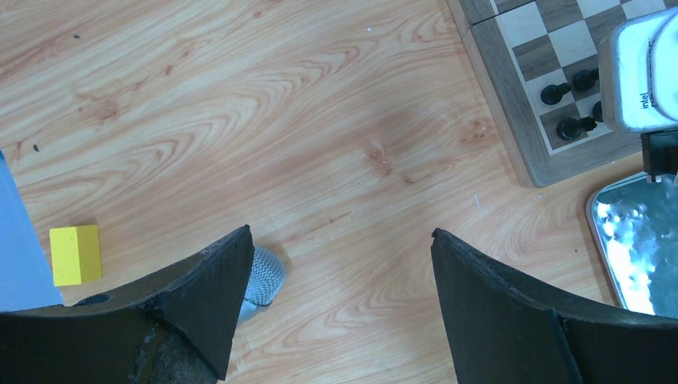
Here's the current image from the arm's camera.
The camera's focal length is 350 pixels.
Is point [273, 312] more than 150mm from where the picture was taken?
yes

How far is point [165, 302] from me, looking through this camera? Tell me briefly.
Somewhere near 76mm.

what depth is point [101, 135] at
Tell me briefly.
That's 319mm.

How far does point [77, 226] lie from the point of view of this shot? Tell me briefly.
Its depth is about 320mm.

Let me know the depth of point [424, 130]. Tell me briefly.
Approximately 306mm.

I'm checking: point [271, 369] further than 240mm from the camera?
yes

